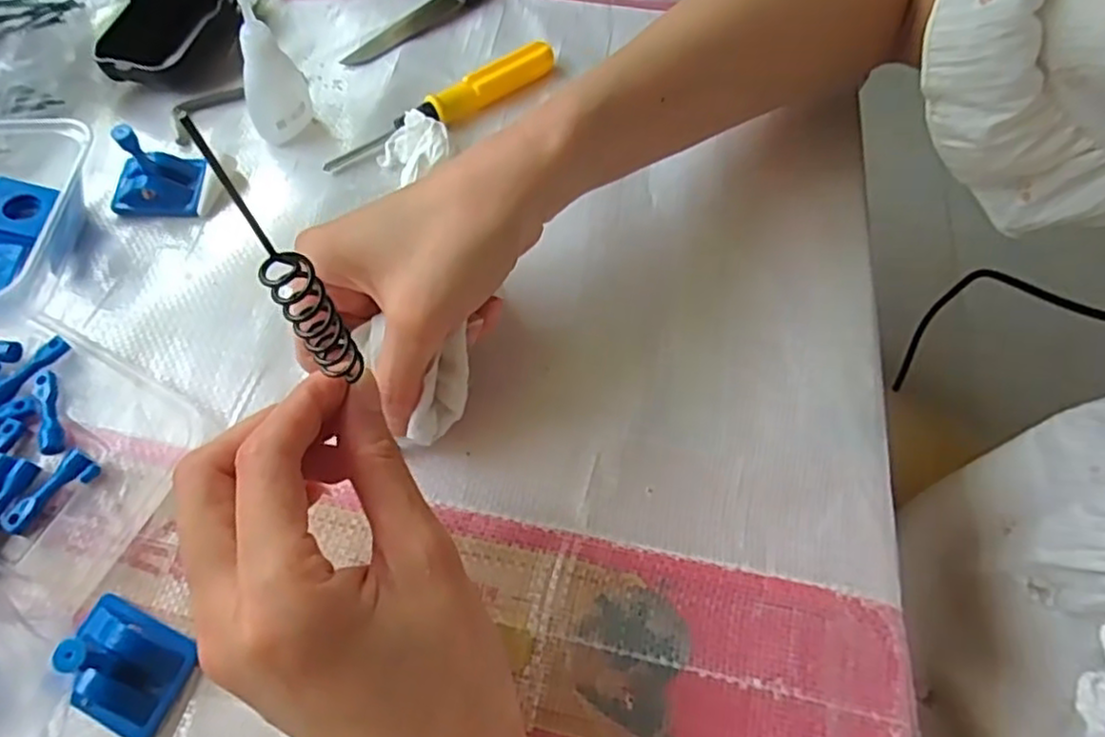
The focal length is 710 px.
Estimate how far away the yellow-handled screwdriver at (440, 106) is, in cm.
38.4
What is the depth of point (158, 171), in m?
0.335
